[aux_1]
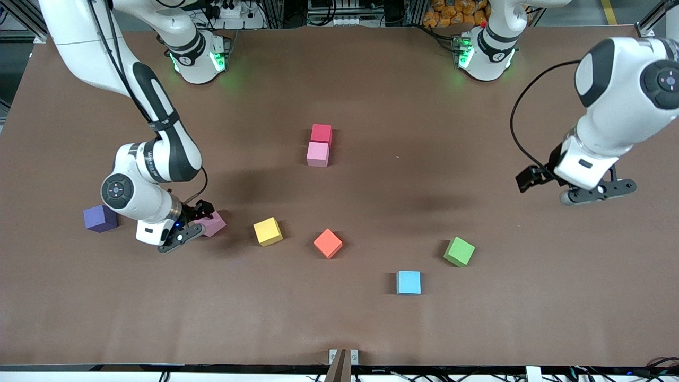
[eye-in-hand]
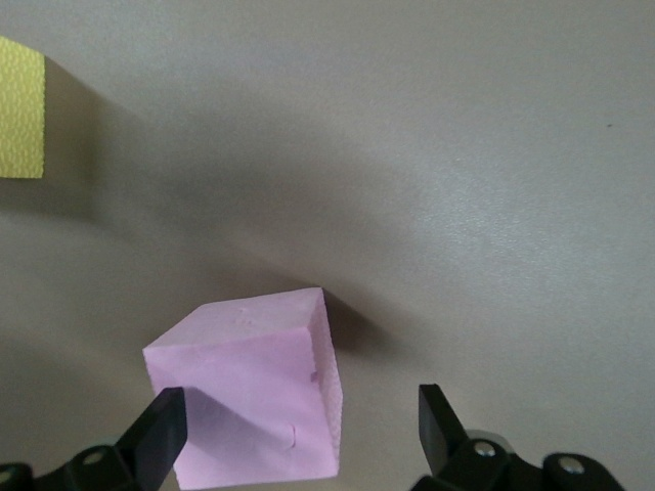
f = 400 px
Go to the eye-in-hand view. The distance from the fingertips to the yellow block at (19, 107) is 18.2 centimetres.
